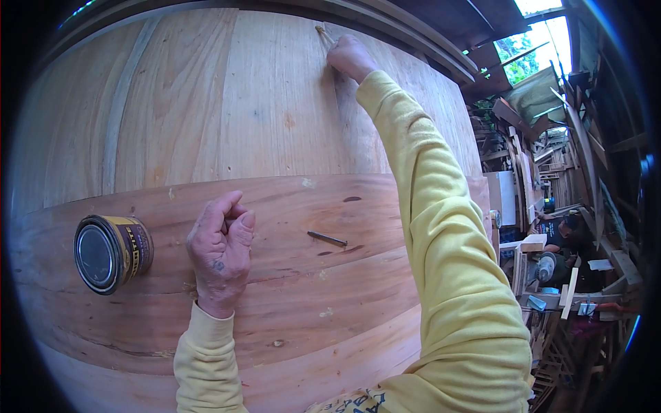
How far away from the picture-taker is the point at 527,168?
1.46 m

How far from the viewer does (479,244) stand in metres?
0.18

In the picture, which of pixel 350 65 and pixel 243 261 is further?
pixel 350 65

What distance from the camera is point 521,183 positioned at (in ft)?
4.80

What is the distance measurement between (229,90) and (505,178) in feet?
8.17

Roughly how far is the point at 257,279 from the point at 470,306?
0.28 metres

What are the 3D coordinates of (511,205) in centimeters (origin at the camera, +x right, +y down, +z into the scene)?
(196.3, -1.8, 169.4)

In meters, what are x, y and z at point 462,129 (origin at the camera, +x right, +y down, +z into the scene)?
(0.477, -0.283, 0.626)

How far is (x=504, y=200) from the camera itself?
175.5 cm

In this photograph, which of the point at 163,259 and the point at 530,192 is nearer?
the point at 163,259

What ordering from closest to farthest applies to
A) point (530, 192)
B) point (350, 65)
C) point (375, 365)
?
point (350, 65), point (375, 365), point (530, 192)

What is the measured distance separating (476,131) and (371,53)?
217.7 centimetres

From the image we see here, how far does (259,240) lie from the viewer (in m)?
0.29

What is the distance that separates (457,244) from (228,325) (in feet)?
0.93

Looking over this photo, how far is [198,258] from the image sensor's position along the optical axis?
0.619 feet

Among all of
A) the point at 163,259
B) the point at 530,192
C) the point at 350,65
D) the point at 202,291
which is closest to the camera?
the point at 202,291

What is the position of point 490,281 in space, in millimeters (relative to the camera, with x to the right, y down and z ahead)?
(151, 71, 151)

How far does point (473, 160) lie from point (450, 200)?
588mm

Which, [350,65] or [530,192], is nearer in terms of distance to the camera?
[350,65]

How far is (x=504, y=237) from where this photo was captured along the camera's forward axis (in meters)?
1.97

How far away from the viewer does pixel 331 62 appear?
12.93 inches

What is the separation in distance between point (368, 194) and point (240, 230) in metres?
0.25

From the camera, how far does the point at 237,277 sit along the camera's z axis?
0.683 feet
